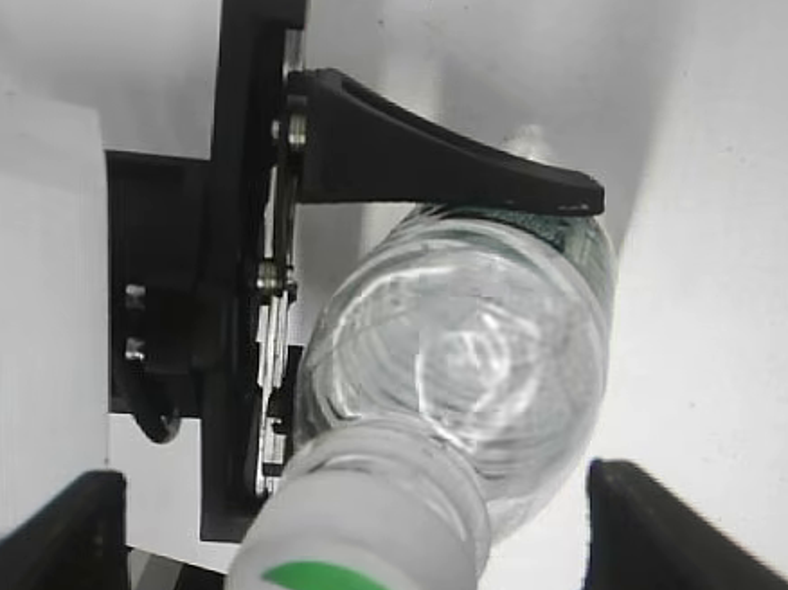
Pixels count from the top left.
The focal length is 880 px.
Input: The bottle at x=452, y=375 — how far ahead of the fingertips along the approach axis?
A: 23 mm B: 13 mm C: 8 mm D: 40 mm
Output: D: 40 mm
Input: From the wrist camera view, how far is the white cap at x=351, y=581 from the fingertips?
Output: 8 mm
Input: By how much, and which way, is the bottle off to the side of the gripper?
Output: 18 mm to the right
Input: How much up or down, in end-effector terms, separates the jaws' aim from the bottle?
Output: 4 mm up
